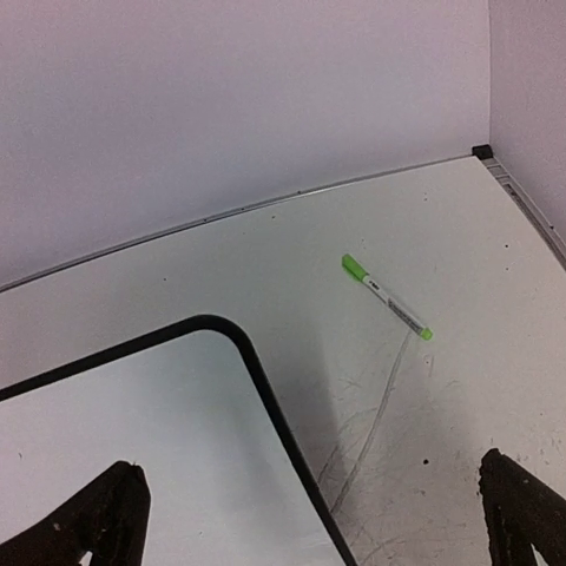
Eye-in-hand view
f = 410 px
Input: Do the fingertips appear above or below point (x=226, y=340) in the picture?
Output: below
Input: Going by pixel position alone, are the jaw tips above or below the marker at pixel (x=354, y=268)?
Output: below
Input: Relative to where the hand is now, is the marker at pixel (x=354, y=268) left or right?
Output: right
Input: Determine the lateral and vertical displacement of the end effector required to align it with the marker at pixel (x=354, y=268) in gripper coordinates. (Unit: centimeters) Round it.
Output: right 5 cm, then down 9 cm
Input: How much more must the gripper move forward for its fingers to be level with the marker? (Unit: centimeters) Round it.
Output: 34 cm
